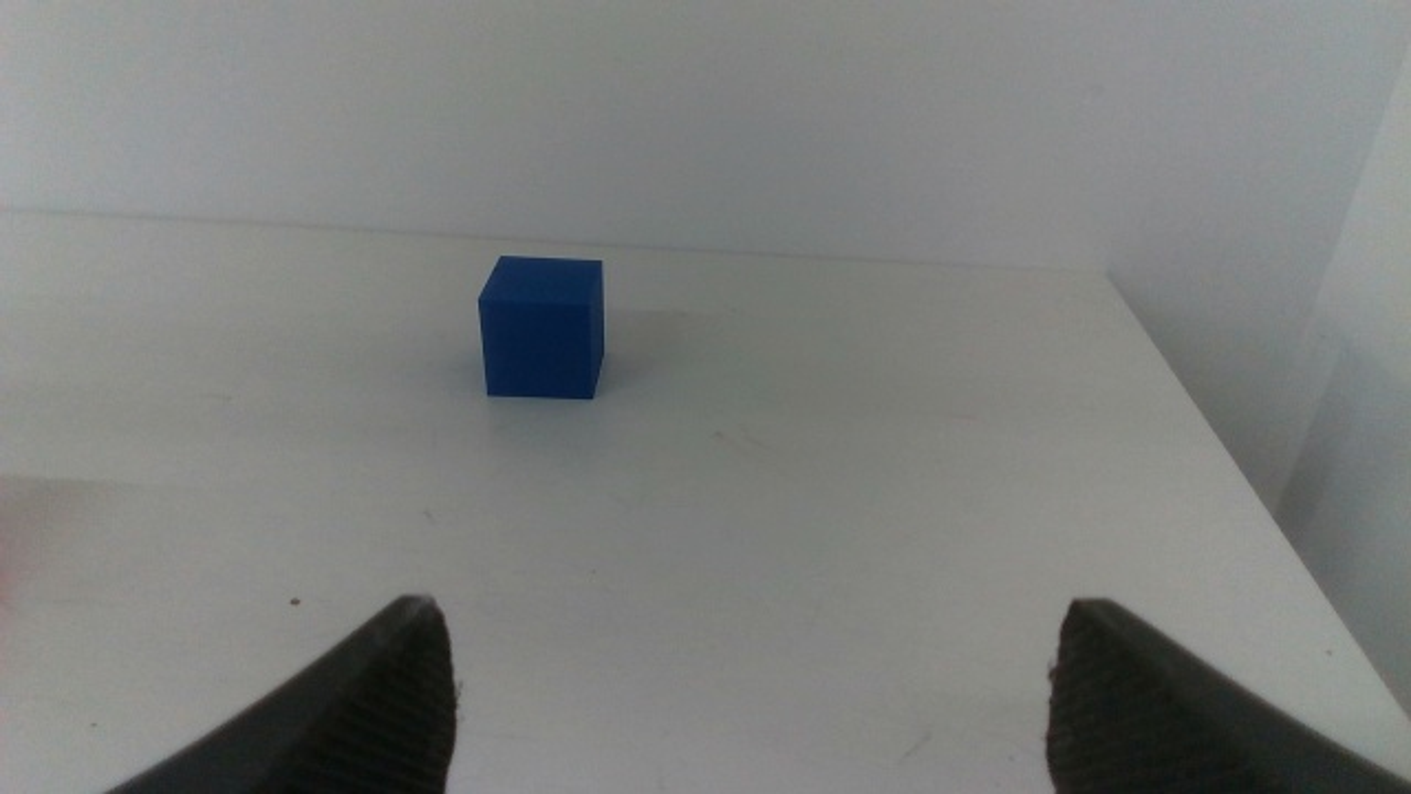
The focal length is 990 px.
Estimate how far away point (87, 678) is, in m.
0.312
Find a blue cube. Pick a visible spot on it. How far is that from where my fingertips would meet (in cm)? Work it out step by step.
Where the fingertips would meet: pixel (752, 671), depth ≈ 11.9 cm
Blue cube: pixel (541, 296), depth ≈ 45.0 cm
Ahead = object depth - fingertip depth = 45.0 - 11.9 = 33.1 cm
Right of the fingertips ≈ -7.5 cm
Down from the fingertips ≈ -8.0 cm
Total distance = √(ahead² + right² + down²) = √(33.1² + (-7.5)² + (-8.0)²) = 34.9 cm
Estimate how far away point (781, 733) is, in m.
0.303
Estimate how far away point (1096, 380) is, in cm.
50.8
